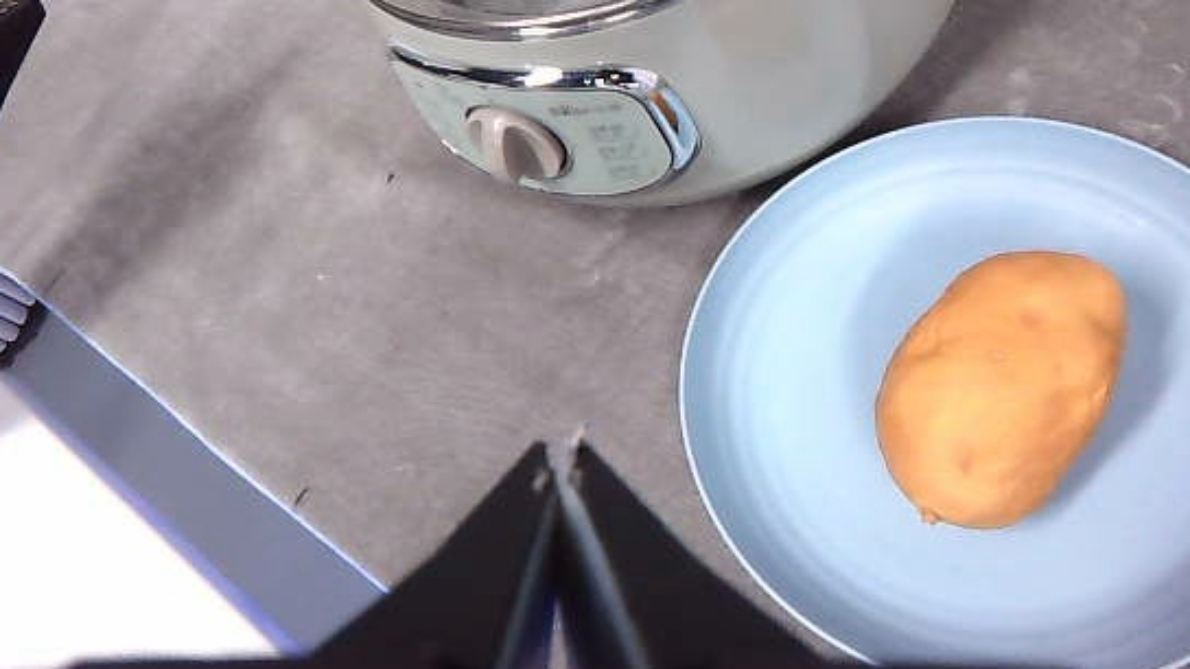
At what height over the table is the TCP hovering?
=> 24.1 centimetres
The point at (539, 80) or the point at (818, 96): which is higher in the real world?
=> The point at (539, 80)
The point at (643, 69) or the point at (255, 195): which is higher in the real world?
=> The point at (643, 69)
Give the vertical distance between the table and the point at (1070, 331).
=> 5.8 centimetres
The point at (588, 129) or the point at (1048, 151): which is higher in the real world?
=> The point at (588, 129)
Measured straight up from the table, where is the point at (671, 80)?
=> 10.3 centimetres
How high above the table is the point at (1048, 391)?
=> 5.7 centimetres
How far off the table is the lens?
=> 36.4 centimetres
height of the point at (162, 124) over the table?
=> 0.0 centimetres
